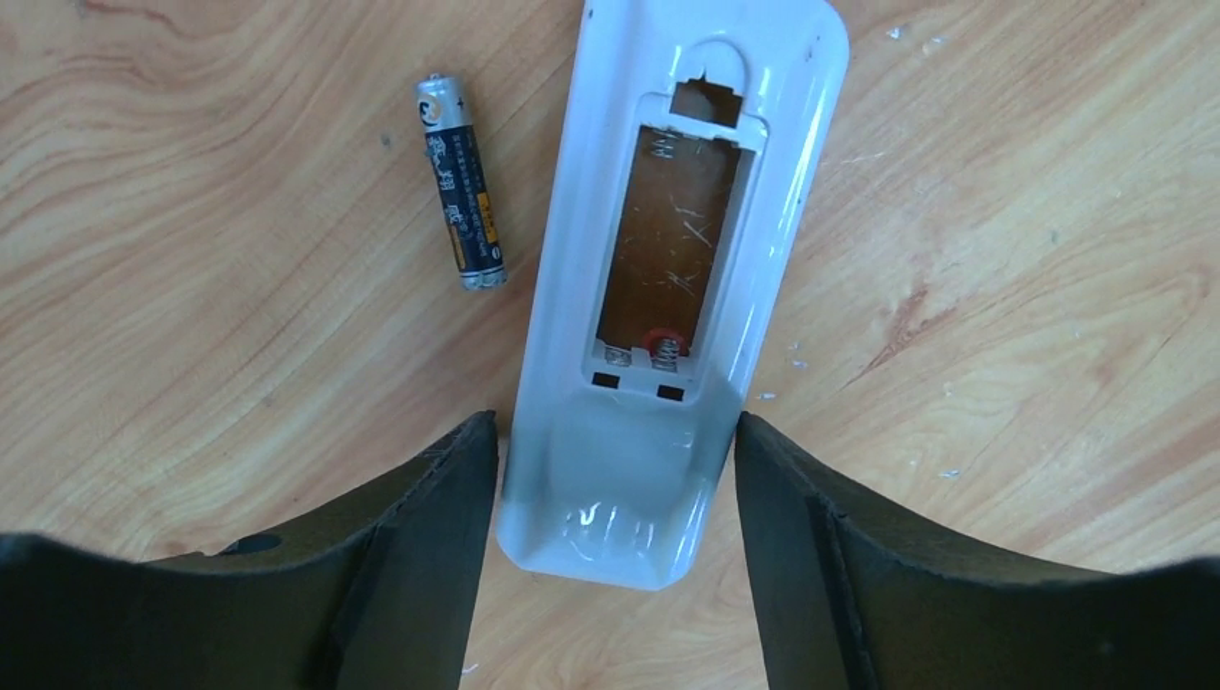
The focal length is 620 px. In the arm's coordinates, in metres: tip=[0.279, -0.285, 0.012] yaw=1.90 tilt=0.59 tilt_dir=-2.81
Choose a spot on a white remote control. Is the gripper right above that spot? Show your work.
White remote control: at (676, 275)
Going straight down, the gripper lands at: (615, 423)
Error right in the image ≈ 0.012 m
Error up in the image ≈ 0.037 m
Image right, in the arm's axes = (cos(yaw), sin(yaw)) = (cos(1.90), sin(1.90)) = (-0.323, 0.946)
Image up, in the arm's axes = (-sin(yaw), cos(yaw)) = (-0.946, -0.323)
Move = error right · image right + error up · image up = 0.012 · (-0.323, 0.946) + 0.037 · (-0.946, -0.323) = (-0.039, -0.001) m
Goal = tip + move = (0.279, -0.285) + (-0.039, -0.001) = (0.240, -0.286) m
Length of the move = √((-0.039)² + (-0.001)²) = 0.039 m
Lined up (within 0.02 m)? 0.039 ≥ 0.02, so no
